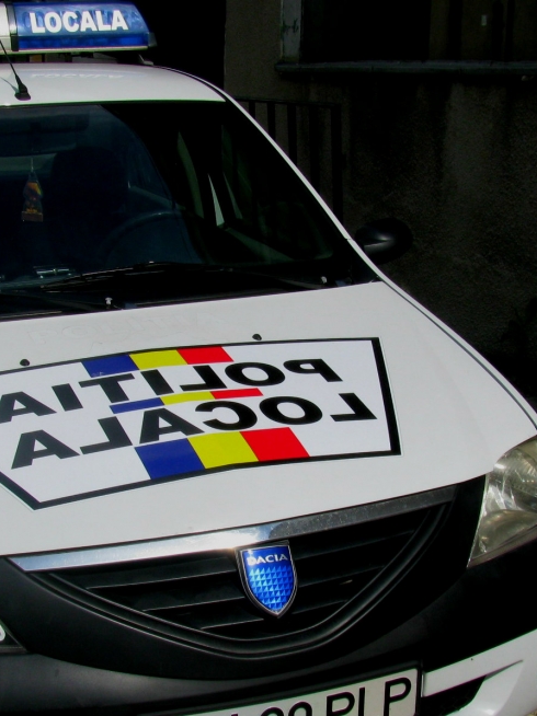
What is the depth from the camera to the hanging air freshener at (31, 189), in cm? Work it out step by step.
Edge pixels: (32, 157), (32, 221)
True size across the line of sight ≈ 18.8 cm
Size in the image = 221 - 157 = 64 px
Focal length ≈ 1140 px
Distance from the camera = focal length * true size / size in the image = 1140 * 18.8 / 64 = 334.9 cm
